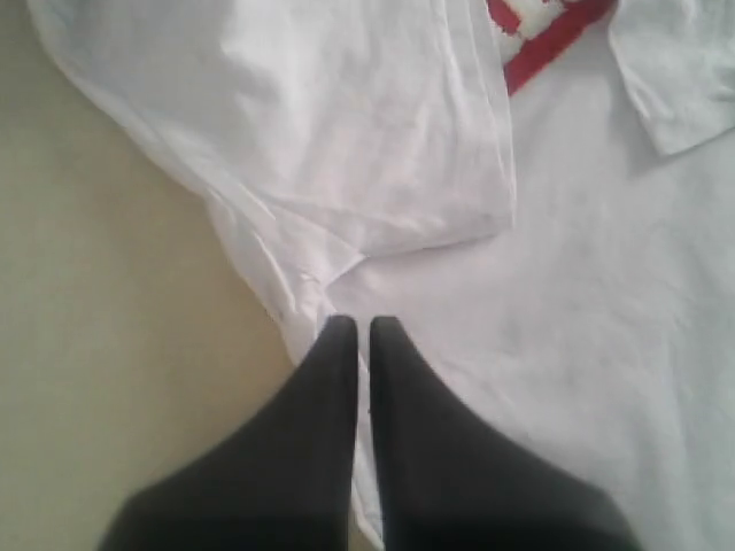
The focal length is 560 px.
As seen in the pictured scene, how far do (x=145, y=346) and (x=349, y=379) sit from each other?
17.7 cm

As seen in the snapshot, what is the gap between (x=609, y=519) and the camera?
0.05 metres

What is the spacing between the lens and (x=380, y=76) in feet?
0.89

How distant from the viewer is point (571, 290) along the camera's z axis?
264 millimetres

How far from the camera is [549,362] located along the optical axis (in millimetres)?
257

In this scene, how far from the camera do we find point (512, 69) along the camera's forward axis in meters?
0.28

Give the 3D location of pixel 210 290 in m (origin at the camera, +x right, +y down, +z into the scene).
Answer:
(-0.068, 0.018, 0.251)

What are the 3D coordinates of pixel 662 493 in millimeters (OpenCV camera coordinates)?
(129, 106, 249)

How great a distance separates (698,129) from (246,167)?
0.22 metres

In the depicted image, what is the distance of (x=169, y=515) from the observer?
5.2 centimetres

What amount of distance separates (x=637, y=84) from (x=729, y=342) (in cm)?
13.2

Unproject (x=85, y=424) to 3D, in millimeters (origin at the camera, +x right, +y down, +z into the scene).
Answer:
(-116, 72, 236)

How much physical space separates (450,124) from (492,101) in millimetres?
25

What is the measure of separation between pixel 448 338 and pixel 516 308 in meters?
0.04

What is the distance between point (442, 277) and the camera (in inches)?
10.31

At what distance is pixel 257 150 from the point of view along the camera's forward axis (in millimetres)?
259

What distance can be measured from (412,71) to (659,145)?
127mm

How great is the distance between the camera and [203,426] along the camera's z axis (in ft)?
0.79
